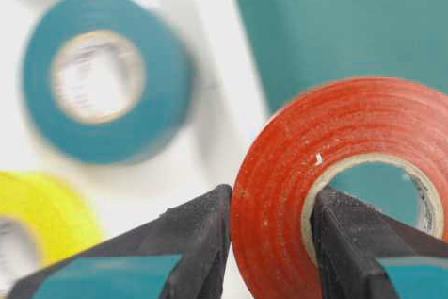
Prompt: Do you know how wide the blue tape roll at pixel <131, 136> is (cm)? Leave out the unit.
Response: 7.2

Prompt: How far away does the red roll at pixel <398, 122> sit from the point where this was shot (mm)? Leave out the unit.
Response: 146

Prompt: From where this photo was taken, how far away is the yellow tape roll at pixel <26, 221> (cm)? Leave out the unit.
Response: 25.0

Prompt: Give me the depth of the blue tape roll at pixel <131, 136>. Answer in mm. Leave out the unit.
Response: 238

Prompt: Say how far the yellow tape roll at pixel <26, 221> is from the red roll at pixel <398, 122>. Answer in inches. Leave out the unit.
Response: 6.7

